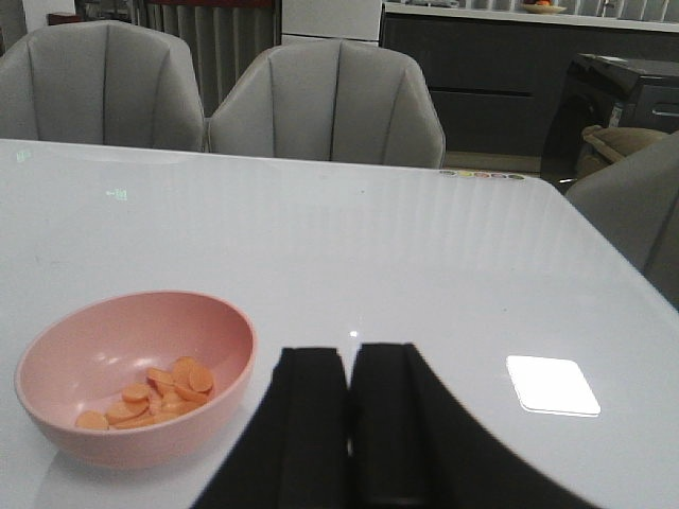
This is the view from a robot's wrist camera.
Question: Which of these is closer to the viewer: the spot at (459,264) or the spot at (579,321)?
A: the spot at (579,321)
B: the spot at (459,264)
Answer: A

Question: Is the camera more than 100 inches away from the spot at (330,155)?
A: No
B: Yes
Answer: A

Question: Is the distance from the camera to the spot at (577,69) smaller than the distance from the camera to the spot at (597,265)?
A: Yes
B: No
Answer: B

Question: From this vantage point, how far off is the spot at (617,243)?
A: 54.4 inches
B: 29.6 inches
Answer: B

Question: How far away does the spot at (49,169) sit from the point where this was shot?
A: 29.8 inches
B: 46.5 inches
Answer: A

